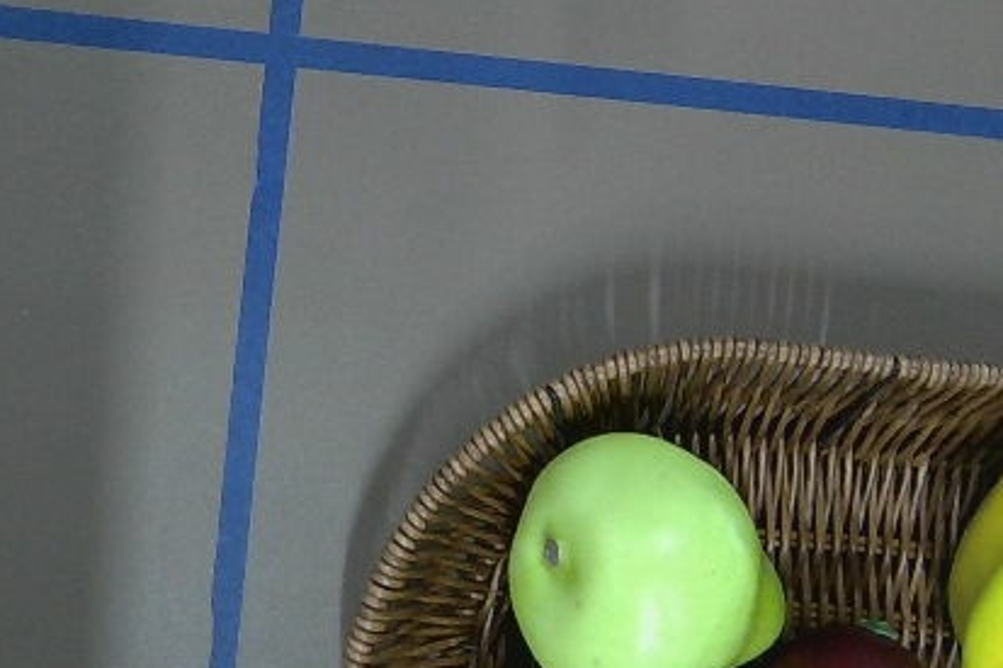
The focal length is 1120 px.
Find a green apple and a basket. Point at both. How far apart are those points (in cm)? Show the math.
Green apple: pixel (644, 589), depth ≈ 30.1 cm
Basket: pixel (860, 457), depth ≈ 36.3 cm
Gap in the image plane ≈ 8.8 cm
Depth gap = 36.3 - 30.1 = 6.2 cm
Distance = √(gap in the image plane² + depth gap²) = √(8.8² + 6.2²) = 10.8 cm
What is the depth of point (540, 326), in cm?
36.8
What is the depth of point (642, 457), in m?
0.319
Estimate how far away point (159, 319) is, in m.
0.360
